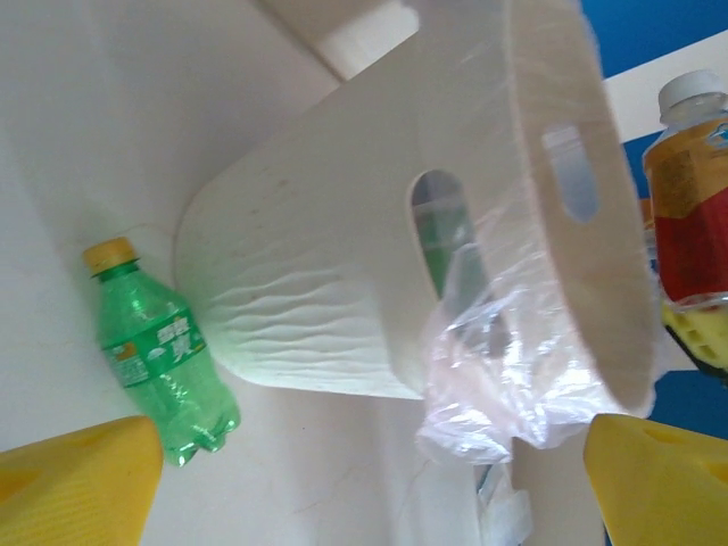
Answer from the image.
Which one is closer up, pixel <2, 423> or pixel <598, 84>?
Pixel <2, 423>.
For pixel <358, 349> and pixel <90, 221>, whose distance to the camera is larger?
Pixel <90, 221>.
From the camera, how far is pixel <691, 506>?
About 65 mm.
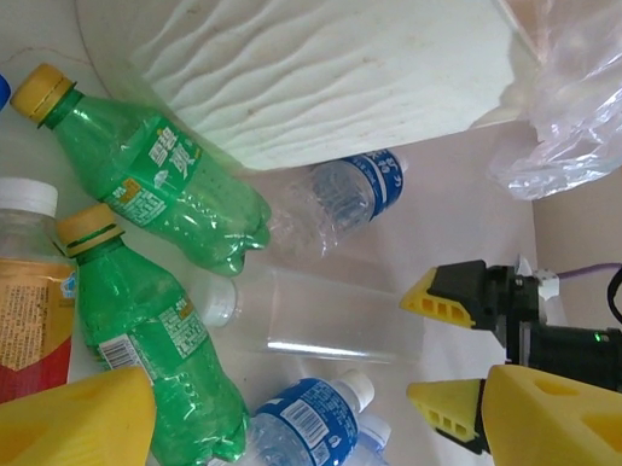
Which one is closer up, pixel <390, 65> or pixel <336, 382>?
Pixel <390, 65>.
For pixel <239, 446> and pixel <455, 223>, whose distance to the camera is larger?
Pixel <455, 223>.
From the camera, how far is pixel <94, 233>?
About 246 mm.
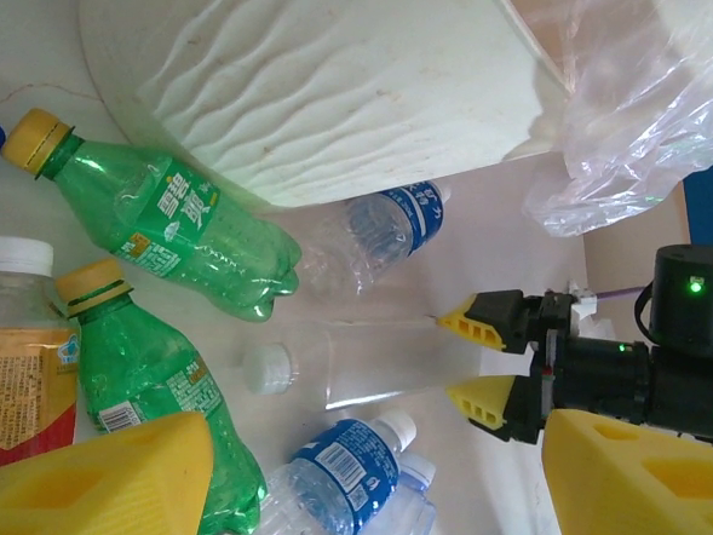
Which one is closer up, pixel <287, 110> or pixel <647, 416>?
Pixel <287, 110>.
For pixel <437, 262> and pixel <274, 47>, whose distance to the camera is larger?
Pixel <437, 262>.
From the camera, how far is pixel <195, 266>?
About 256 mm.
